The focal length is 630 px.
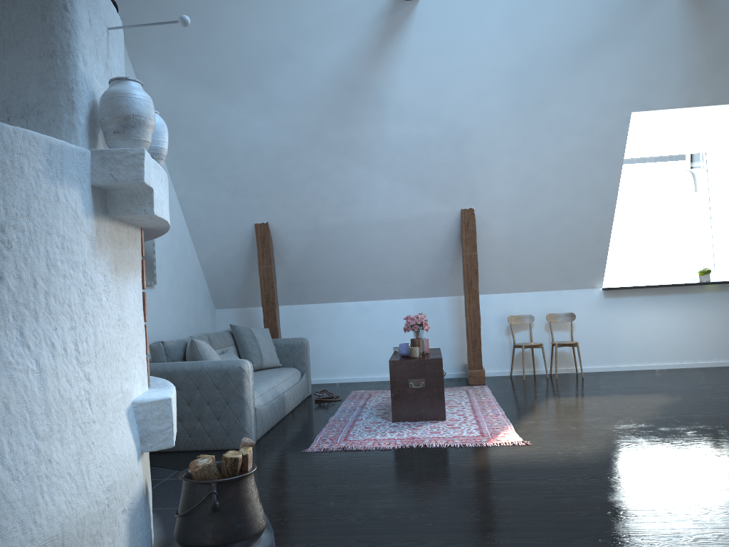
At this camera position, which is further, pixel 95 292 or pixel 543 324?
pixel 543 324

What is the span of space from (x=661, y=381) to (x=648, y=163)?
783 cm

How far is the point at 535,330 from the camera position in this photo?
730 centimetres

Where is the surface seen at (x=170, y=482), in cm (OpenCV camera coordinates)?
(-113, 122, 367)

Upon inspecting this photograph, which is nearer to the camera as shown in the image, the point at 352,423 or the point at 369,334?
the point at 352,423

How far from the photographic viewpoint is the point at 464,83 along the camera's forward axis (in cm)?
579

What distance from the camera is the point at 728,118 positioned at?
20.8 ft

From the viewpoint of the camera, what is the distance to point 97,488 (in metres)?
2.01

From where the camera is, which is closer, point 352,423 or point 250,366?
point 250,366

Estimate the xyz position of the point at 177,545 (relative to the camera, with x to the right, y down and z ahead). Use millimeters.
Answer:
(-801, 1163, 2704)

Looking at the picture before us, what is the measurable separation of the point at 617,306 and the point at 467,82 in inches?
127

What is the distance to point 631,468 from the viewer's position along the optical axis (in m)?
3.43

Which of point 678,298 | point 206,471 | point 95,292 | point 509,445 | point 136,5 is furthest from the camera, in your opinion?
point 678,298

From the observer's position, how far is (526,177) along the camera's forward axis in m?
6.37

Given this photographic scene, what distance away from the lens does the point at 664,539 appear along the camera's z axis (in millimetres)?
2465

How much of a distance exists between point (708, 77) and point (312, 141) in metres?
3.67

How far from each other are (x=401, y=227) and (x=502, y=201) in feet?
3.60

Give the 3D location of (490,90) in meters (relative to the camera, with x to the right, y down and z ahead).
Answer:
(1.16, -1.69, 5.82)

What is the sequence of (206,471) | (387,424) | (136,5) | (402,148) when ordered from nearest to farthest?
(206,471) < (387,424) < (136,5) < (402,148)

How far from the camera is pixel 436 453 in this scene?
3973 mm

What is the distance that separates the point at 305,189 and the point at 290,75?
121cm

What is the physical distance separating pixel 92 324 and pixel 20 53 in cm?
101

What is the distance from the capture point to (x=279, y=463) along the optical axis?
13.0 ft
